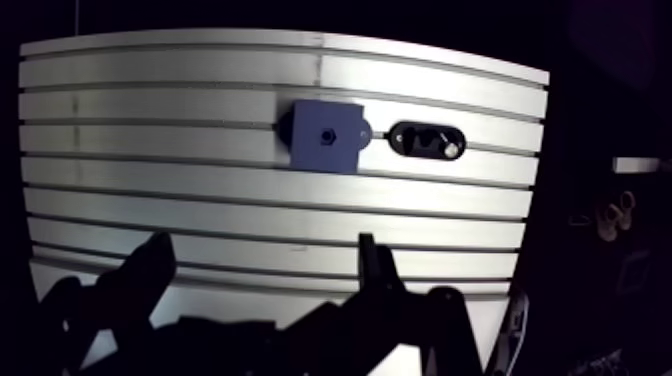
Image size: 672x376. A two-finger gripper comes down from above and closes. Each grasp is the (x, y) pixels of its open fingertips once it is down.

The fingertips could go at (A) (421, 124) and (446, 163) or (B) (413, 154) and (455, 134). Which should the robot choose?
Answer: A

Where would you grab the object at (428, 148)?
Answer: [[430, 121], [430, 167]]

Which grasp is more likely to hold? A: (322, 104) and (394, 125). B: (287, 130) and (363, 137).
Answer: B

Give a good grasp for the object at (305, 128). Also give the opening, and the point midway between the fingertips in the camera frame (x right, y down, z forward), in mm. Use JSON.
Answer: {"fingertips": [[286, 130], [364, 137]], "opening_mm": 90, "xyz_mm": [-7, -75, 439]}

